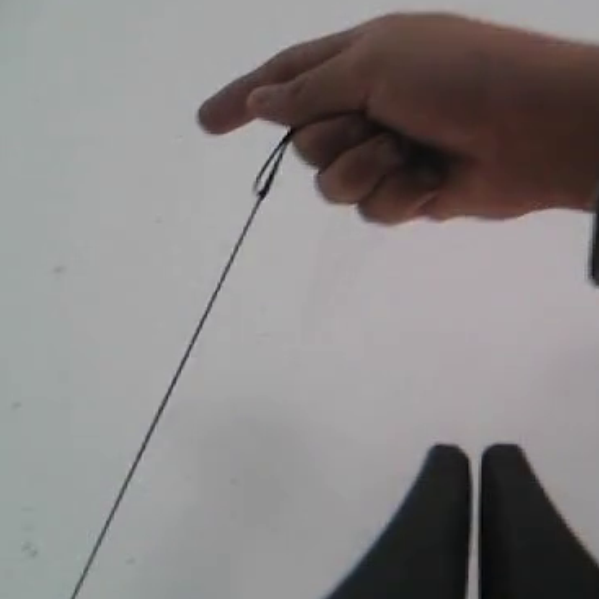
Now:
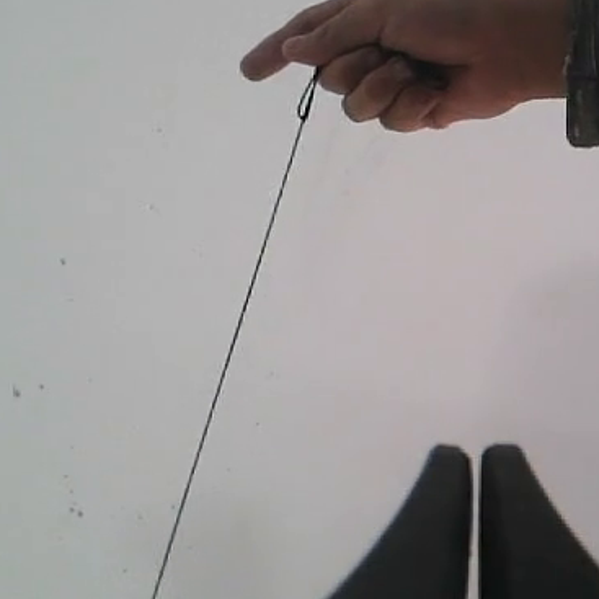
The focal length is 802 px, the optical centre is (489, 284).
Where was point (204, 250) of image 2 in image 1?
[200, 273]
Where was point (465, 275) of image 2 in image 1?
[483, 342]
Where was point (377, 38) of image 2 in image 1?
[362, 106]
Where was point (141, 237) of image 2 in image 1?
[135, 249]
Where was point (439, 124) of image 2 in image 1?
[436, 217]
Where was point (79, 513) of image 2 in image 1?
[35, 552]
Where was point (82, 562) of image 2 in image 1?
out of view
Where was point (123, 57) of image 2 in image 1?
[140, 44]
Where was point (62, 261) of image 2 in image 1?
[51, 266]
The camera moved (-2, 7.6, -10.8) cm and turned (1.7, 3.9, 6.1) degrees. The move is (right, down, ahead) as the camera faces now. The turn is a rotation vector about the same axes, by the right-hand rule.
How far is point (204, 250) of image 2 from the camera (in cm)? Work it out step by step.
In image 1: (200, 273)
Lens distortion: small
With the camera's turn undone = (200, 273) rotated by (-1.7, -3.9, -6.1) degrees = (138, 331)
Disparity in y = 331 − 250 = 81 px
Pixels from centre = 331 − 284 = 47 px
Depth = (focal length × move down − pixels from centre × move ahead) ÷ disparity = (802 × 7.6 − 47 × (-10.8)) ÷ 81 = (6095.2 − (-507.6)) ÷ 81 = 6602.8 ÷ 81 = 81.5 cm
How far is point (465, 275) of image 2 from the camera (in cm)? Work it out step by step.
In image 1: (483, 342)
Lens distortion: small
With the camera's turn undone = (483, 342) rotated by (-1.7, -3.9, -6.1) degrees = (436, 369)
Disparity in y = 369 − 275 = 94 px
Pixels from centre = 369 − 284 = 85 px
Depth = (focal length × move down − pixels from centre × move ahead) ÷ disparity = (802 × 7.6 − 85 × (-10.8)) ÷ 94 = (6095.2 − (-918)) ÷ 94 = 7013.2 ÷ 94 = 74.6 cm
